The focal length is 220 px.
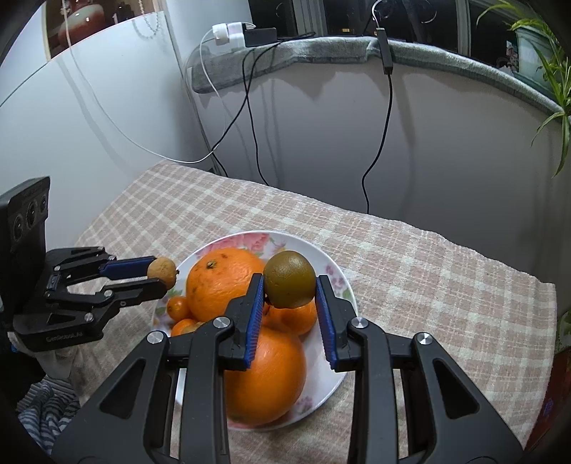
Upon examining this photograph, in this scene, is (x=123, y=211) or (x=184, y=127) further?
(x=184, y=127)

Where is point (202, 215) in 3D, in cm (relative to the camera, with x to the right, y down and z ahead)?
(-12.1, -1.5, 29.7)

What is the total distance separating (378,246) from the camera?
0.719 ft

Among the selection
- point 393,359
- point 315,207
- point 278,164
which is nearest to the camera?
point 393,359

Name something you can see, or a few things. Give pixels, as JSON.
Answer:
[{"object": "plant", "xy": [546, 71]}]

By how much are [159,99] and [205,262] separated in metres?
0.487

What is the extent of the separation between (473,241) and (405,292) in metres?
0.285

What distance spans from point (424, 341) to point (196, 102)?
0.635 meters

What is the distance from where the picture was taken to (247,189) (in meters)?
0.320

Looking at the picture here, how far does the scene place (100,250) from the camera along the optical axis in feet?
0.516

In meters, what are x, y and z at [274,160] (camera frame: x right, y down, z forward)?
(-0.030, -0.152, 0.494)

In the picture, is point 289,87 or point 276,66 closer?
point 276,66

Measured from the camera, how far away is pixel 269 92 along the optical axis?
1.190 ft

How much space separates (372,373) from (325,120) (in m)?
0.377

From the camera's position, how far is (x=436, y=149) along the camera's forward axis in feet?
0.870

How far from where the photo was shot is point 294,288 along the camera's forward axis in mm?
110

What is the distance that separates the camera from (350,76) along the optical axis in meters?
0.264

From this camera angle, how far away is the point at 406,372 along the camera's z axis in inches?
2.41
